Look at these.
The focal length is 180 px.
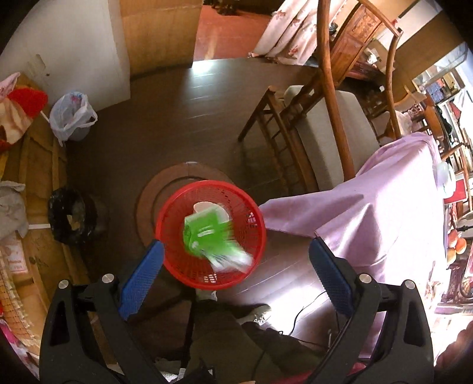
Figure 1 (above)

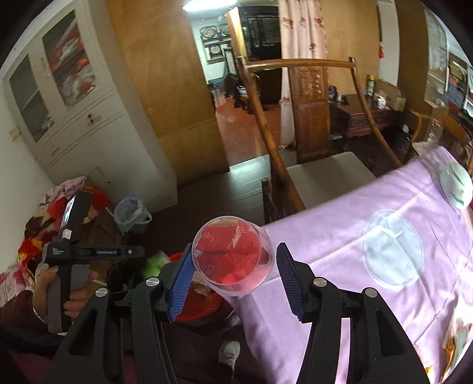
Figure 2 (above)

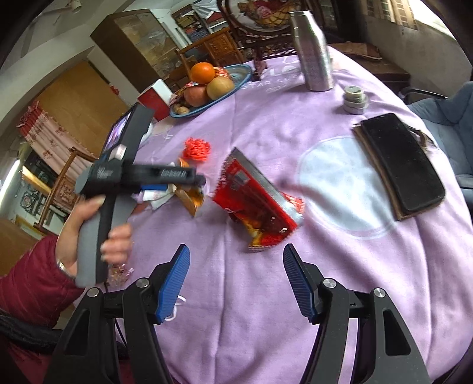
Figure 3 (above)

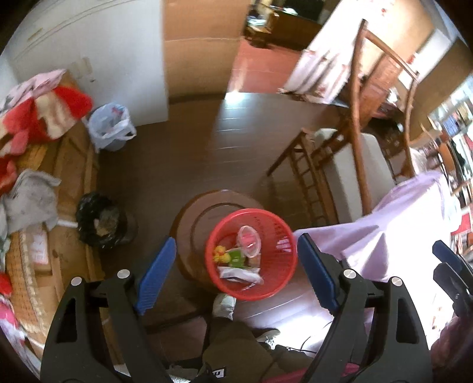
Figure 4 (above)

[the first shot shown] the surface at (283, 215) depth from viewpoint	0.366 m
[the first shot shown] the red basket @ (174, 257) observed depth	0.344 m
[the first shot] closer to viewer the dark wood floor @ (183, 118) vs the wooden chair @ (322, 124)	the wooden chair
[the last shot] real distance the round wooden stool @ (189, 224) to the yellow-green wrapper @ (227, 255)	0.153 m
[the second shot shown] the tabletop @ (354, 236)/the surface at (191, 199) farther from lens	the surface at (191, 199)
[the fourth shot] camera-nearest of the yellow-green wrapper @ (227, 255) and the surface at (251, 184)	the yellow-green wrapper @ (227, 255)
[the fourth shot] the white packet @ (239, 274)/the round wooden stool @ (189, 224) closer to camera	the white packet
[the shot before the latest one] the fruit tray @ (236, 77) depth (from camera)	0.511 m
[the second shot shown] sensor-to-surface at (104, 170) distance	0.988 m
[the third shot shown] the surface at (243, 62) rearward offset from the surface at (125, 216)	0.775 m
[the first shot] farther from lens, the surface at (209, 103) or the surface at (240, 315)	the surface at (209, 103)
